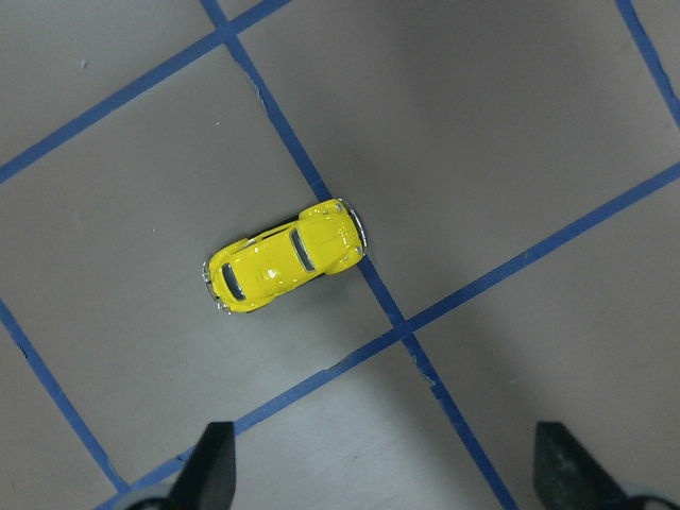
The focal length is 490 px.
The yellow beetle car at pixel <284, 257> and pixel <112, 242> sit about 0.12 m from each other.
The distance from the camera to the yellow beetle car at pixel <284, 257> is 0.31 m.
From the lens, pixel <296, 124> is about 0.33 m away.
